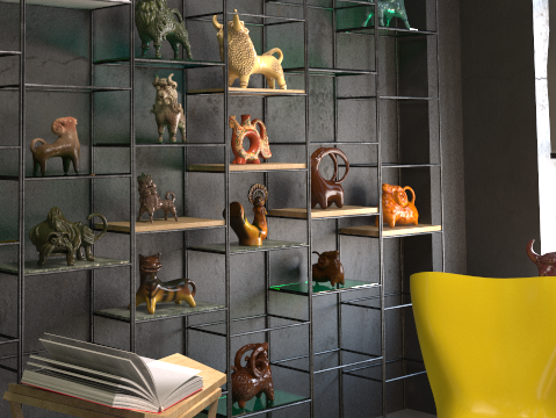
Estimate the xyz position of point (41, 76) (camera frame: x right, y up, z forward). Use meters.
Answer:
(-0.93, 0.51, 3.94)

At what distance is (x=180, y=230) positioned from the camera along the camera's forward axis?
4141 mm

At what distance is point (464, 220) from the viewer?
5691mm

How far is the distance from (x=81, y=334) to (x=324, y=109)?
172 centimetres

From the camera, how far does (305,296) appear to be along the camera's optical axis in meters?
5.09

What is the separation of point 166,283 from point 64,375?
947mm

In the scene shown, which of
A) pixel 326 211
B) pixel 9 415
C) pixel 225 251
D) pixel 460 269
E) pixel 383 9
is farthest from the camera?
pixel 460 269

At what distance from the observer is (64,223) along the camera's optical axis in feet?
12.4

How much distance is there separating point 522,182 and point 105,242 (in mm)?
2318

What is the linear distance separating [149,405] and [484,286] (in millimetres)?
1478

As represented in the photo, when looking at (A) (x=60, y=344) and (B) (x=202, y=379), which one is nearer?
(A) (x=60, y=344)

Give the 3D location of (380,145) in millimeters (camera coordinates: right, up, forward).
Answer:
(489, 307, 5022)

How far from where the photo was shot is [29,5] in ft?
12.7

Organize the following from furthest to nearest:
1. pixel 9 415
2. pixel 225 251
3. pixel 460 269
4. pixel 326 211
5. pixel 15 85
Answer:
pixel 460 269
pixel 326 211
pixel 225 251
pixel 9 415
pixel 15 85

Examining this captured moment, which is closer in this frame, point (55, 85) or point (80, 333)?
point (55, 85)

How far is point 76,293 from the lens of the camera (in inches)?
162

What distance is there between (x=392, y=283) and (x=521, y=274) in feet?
2.11

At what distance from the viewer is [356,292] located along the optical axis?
5.36m

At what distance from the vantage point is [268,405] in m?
4.58

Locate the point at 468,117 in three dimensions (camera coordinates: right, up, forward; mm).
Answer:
(1017, 494, 5630)

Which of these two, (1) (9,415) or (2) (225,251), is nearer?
(1) (9,415)

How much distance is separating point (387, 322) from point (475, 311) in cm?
145

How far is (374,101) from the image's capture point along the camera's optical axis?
17.7 ft
